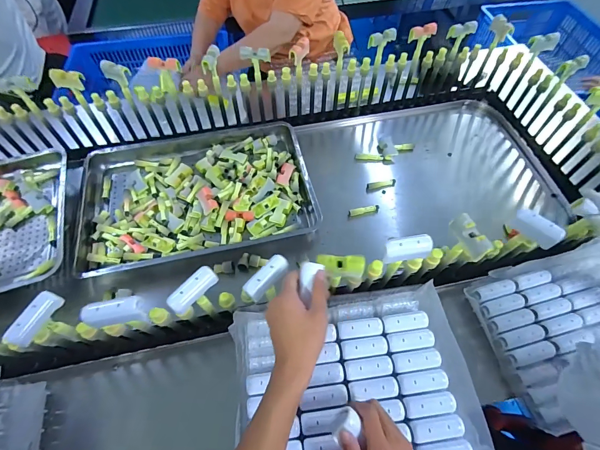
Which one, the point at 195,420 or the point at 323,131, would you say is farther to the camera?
the point at 323,131

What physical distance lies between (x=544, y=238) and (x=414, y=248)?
22.1 centimetres

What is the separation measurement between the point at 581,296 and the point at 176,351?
0.827 m

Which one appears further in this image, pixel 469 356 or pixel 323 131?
pixel 323 131

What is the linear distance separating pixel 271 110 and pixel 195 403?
782 millimetres

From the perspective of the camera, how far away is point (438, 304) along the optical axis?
568 mm

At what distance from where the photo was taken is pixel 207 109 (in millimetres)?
934

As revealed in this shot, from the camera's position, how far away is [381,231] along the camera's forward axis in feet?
2.795

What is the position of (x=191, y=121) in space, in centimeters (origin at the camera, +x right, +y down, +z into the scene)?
(-31.5, -30.1, 94.5)

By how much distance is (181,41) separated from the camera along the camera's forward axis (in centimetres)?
163.5

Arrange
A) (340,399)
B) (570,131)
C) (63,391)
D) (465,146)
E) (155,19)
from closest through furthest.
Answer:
(340,399)
(63,391)
(570,131)
(465,146)
(155,19)

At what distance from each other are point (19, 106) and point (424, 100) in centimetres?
115.3

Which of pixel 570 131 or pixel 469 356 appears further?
pixel 570 131

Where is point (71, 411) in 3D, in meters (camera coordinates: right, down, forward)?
(-0.446, 0.366, 0.634)

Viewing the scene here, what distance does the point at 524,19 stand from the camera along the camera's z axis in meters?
1.631

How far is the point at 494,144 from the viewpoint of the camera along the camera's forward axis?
1.028 metres

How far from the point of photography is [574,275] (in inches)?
26.51

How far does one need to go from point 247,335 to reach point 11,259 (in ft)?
2.009

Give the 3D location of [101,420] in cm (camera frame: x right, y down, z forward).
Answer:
(-38.5, 38.0, 63.0)

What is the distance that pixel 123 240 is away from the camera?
788 millimetres

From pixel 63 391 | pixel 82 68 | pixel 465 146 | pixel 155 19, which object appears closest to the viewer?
pixel 63 391

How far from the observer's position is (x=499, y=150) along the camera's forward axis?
3.320 ft

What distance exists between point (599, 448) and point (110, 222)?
1.038 meters
